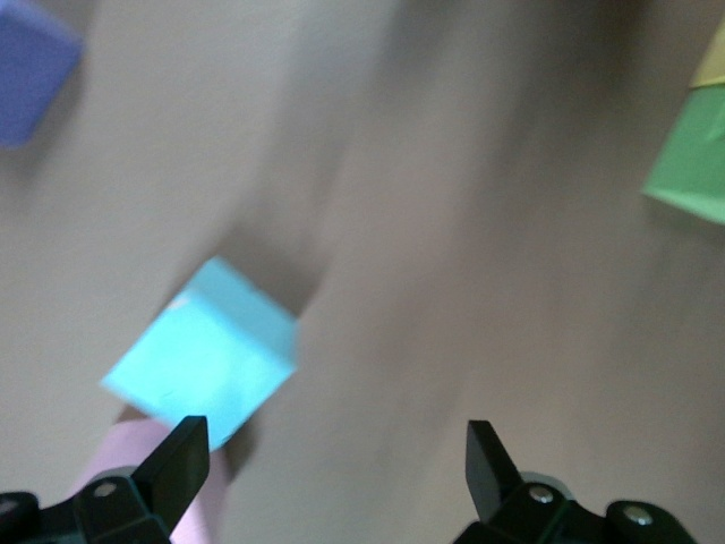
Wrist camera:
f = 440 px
The real-world width of the light blue block @ (204, 351) is close to 0.08 metres.
Comparing how far the green block @ (692, 158) and the purple block @ (28, 68) are from the camera, the farther is the green block.
